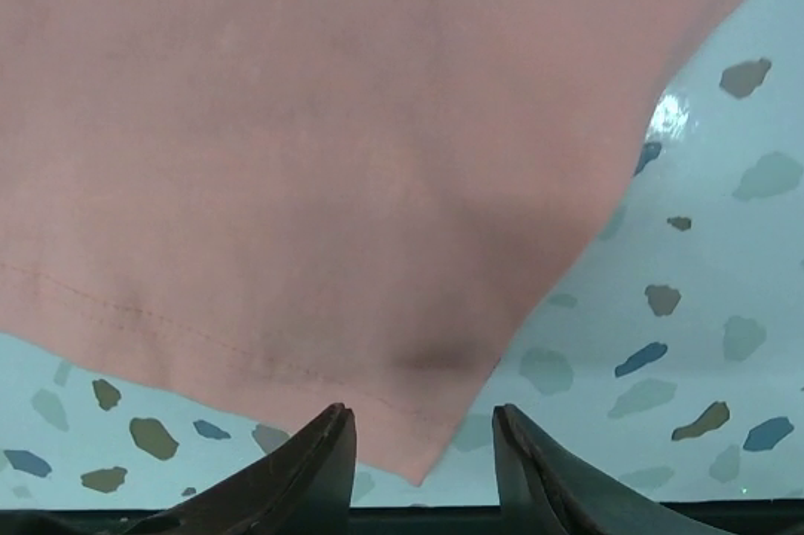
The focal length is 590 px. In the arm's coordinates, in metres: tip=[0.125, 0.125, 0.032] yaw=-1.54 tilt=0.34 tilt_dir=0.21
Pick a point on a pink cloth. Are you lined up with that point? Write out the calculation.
Pink cloth: pixel (269, 201)
Going straight down, the gripper lands at: (429, 364)
Offset right in the image ≈ -0.040 m
Offset up in the image ≈ 0.049 m
Image right, in the arm's axes = (cos(yaw), sin(yaw)) = (cos(-1.54), sin(-1.54)) = (0.031, -1.000)
Image up, in the arm's axes = (-sin(yaw), cos(yaw)) = (1.000, 0.031)
Move = offset right * image right + offset up * image up = -0.040 * (0.031, -1.000) + 0.049 * (1.000, 0.031) = (0.048, 0.042) m
Goal = tip + move = (0.125, 0.125) + (0.048, 0.042) = (0.173, 0.167) m
Distance to move = sqrt(0.048^2 + 0.042^2) = 0.064 m
Lined up (within 0.02 m)? 0.064 >= 0.02, so no
